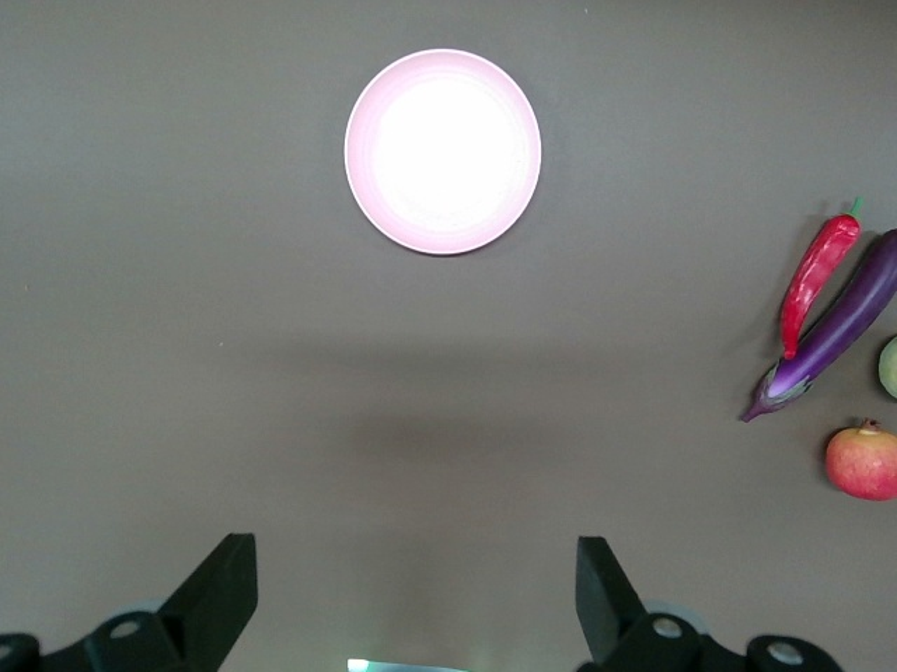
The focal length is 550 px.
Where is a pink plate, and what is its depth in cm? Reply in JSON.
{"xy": [443, 146], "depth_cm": 55.3}
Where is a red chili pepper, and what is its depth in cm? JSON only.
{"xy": [838, 234], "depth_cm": 55.5}
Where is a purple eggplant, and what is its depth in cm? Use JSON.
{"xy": [866, 293], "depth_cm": 55.8}
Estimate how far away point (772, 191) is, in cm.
56.7
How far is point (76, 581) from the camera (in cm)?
67.4
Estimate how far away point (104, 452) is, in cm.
63.8
